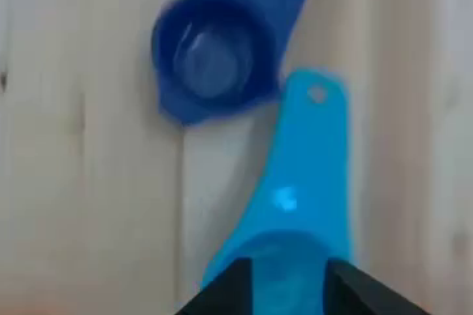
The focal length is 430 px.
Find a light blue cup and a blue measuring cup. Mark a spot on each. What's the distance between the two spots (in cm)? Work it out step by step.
Light blue cup: pixel (301, 204), depth ~ 17.7 cm
Blue measuring cup: pixel (222, 28), depth ~ 18.1 cm
Offset across the image ~ 8.2 cm
Depth offset = 18.1 - 17.7 = 0.4 cm
Total distance = sqrt(offset across the image**2 + depth offset**2) = sqrt(8.2**2 + 0.4**2) = 8.2 cm
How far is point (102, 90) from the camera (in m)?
0.180
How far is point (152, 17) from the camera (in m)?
0.183
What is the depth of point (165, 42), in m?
0.166
